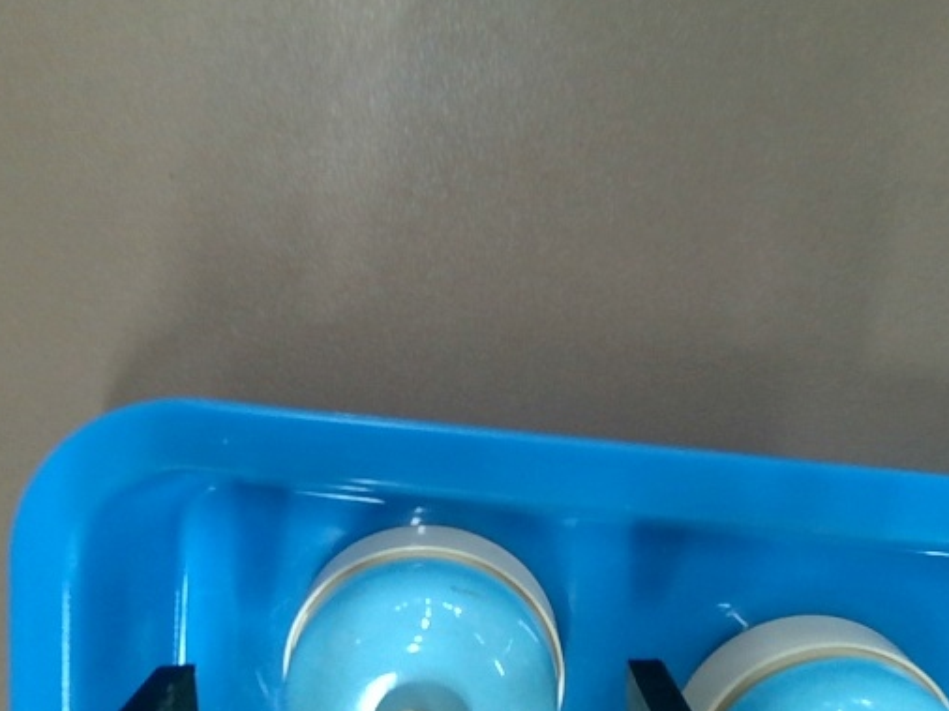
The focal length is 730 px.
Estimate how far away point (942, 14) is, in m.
0.152
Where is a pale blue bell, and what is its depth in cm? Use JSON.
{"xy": [422, 661], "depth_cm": 13.4}
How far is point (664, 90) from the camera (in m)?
0.155
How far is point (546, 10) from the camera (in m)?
0.152
